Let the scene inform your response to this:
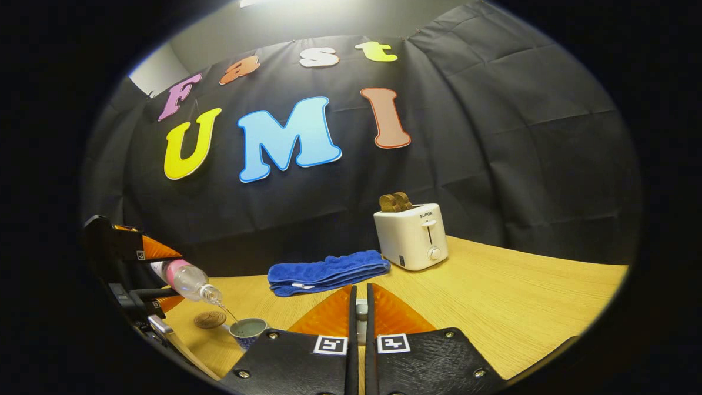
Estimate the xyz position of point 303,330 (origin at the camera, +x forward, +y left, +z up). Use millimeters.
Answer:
(73, 26, -78)

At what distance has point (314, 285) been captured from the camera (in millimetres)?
410

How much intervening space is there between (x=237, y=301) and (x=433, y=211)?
567 millimetres

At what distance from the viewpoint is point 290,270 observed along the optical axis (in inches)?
20.57

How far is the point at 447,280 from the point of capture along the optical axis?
309 millimetres

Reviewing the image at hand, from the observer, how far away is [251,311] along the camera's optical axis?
30.6cm

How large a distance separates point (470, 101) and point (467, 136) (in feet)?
0.57

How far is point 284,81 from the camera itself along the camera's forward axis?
70.3cm

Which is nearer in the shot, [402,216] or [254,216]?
[402,216]

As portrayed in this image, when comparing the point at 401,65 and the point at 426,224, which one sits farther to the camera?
the point at 401,65

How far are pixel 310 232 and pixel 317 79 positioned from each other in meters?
0.78

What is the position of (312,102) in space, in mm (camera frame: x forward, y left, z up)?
(685, 165, 451)

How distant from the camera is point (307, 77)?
71.7 cm

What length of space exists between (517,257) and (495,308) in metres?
0.20

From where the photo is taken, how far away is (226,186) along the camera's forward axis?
23.82 inches

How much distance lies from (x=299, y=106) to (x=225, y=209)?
54.5cm

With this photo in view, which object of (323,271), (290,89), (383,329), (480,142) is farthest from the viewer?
(290,89)

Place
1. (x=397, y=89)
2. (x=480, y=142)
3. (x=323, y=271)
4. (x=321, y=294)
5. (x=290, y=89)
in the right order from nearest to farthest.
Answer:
1. (x=321, y=294)
2. (x=323, y=271)
3. (x=480, y=142)
4. (x=290, y=89)
5. (x=397, y=89)

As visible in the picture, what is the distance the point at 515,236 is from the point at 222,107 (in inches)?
53.74

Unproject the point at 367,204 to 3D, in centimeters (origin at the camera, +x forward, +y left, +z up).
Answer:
(67.0, -6.0, -3.0)

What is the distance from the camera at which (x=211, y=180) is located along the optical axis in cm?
59.7

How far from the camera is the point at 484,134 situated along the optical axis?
528 mm

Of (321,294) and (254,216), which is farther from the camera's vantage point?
(254,216)
